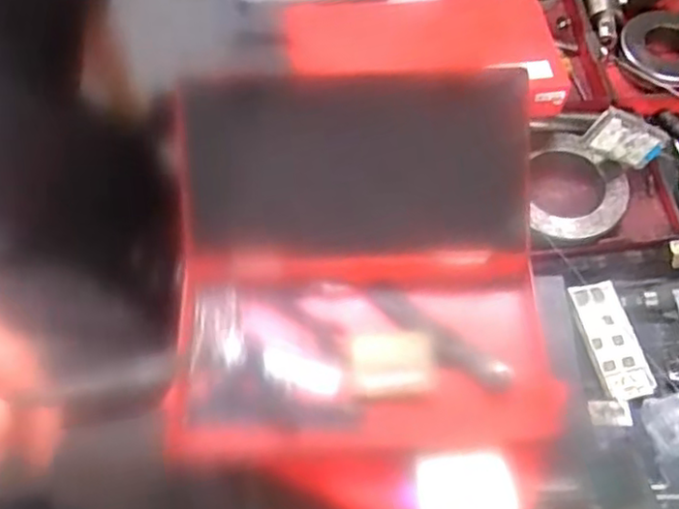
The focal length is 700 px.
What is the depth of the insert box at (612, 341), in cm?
56.2
